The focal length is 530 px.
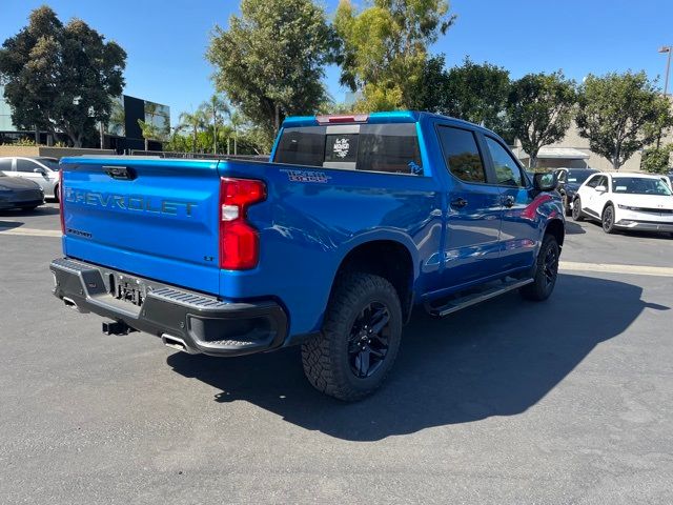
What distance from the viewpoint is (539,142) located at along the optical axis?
26250 mm

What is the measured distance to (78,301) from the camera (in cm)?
357

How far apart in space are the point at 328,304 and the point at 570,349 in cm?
275

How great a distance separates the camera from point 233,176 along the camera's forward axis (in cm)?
269

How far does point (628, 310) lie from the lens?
247 inches

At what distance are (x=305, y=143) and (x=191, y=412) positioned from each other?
9.00 ft

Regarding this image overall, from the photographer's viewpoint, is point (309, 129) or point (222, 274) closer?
point (222, 274)

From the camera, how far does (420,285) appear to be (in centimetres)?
412

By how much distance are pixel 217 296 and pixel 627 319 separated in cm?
500

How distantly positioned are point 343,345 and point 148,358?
6.36 ft

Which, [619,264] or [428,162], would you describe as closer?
[428,162]

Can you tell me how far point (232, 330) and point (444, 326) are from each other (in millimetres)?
3201

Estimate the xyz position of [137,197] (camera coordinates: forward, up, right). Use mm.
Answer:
(3189, 334, -1207)

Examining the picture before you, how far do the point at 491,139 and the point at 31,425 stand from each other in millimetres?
4596

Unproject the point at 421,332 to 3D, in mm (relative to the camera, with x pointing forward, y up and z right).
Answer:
(5285, -807, 849)

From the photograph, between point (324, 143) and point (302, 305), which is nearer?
point (302, 305)

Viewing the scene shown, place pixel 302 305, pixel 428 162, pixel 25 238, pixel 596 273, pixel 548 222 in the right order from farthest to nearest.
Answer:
pixel 25 238, pixel 596 273, pixel 548 222, pixel 428 162, pixel 302 305

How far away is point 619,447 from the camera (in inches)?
125

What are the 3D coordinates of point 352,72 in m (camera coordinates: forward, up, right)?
(26.27, 8.99, 0.81)

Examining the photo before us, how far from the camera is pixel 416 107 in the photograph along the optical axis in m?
24.6

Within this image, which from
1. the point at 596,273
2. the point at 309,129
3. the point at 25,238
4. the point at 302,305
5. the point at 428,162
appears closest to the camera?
the point at 302,305

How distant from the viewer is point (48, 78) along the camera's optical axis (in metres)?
32.0

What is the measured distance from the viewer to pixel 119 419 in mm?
3334
